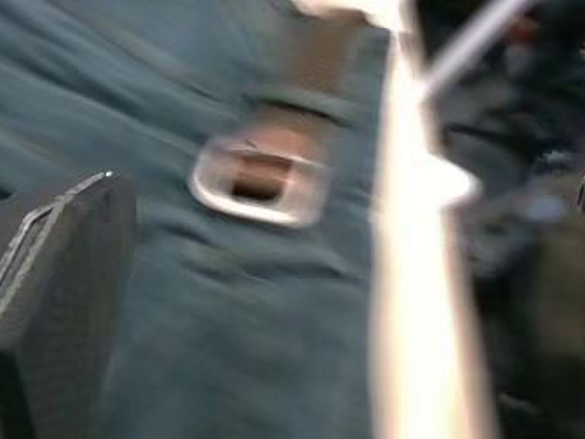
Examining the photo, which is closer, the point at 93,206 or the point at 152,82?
the point at 93,206

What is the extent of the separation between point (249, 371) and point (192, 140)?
0.12 meters

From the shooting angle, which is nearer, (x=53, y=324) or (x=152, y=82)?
(x=53, y=324)

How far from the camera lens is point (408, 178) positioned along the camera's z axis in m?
0.40

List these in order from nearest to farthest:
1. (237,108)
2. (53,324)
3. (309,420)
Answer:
(53,324), (309,420), (237,108)

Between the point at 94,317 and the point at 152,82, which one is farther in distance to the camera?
the point at 152,82

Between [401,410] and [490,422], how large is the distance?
0.174 feet

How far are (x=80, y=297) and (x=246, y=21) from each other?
371 mm

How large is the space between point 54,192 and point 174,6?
0.33 m

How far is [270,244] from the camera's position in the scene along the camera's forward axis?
29.7cm

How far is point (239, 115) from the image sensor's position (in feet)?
1.16

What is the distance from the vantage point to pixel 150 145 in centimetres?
30.1

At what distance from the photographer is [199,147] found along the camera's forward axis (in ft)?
1.04

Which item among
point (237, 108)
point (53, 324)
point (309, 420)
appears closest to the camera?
point (53, 324)

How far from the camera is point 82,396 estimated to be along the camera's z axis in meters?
0.08

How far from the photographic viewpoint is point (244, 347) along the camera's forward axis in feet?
0.82

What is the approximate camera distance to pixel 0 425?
0.06 metres

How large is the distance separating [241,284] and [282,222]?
1.98 inches

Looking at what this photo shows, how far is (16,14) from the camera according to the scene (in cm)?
29.1

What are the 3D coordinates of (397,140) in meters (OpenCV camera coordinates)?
(0.065, -0.049, 0.423)

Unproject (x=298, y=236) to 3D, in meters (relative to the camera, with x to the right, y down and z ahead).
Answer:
(0.003, 0.007, 0.312)

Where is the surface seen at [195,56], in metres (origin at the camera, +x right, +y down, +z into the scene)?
(-0.052, -0.088, 0.369)

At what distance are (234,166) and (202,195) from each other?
0.03 m
